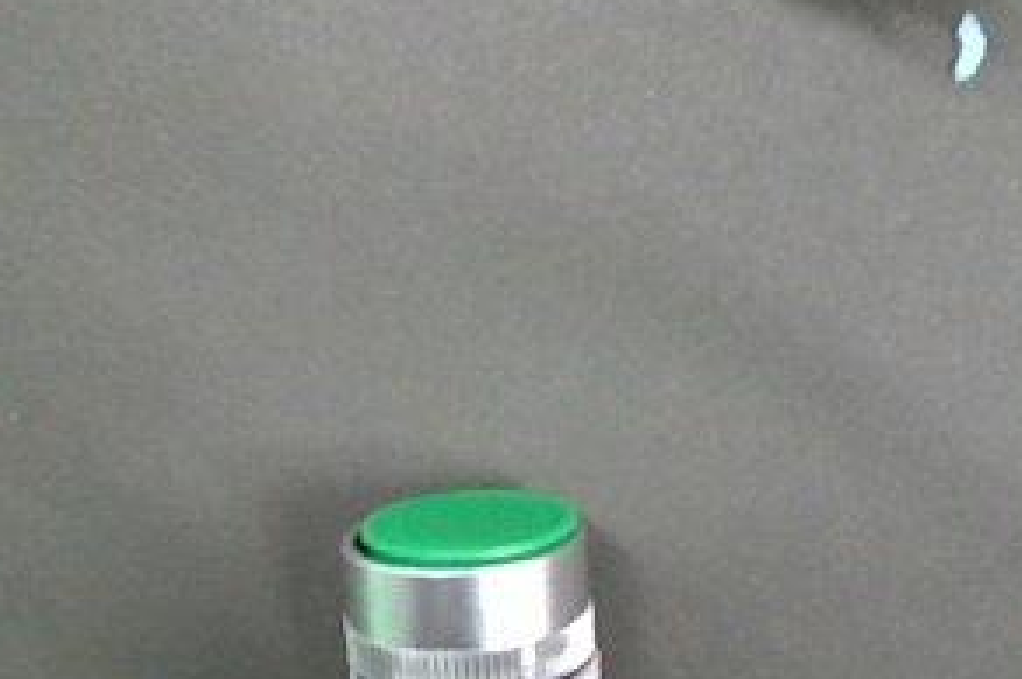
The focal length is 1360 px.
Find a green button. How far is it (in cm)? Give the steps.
Position in the image: (463, 526)
Edge pixels: (362, 530), (575, 530)
Apparent size = 575 - 362 = 213 px
Real size ≈ 2.3 cm
Distance from the camera = focal length × real size / apparent size = 1360 × 2.3 / 213 = 14.7 cm
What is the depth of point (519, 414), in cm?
16.1
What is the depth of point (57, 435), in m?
0.164
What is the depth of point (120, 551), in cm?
16.7
